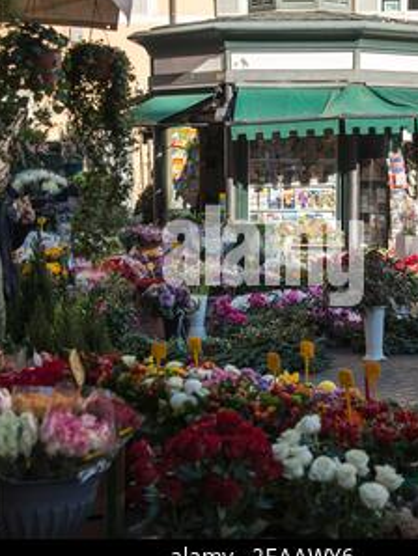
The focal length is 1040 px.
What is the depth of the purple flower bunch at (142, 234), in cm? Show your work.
Edges: (122, 235), (162, 235)
Physical size ≈ 38.4 cm
Size in pixels = 162 - 122 = 40 px
Depth = focal length × physical size / size in pixels = 1040 × 38.4 / 40 = 998.4 cm
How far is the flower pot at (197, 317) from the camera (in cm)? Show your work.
Edges: (199, 294), (196, 337)
Physical size ≈ 37.2 cm
Size in pixels = √((199 - 196)² + (337 - 294)²) = 43 px
Depth = focal length × physical size / size in pixels = 1040 × 37.2 / 43 = 899.7 cm
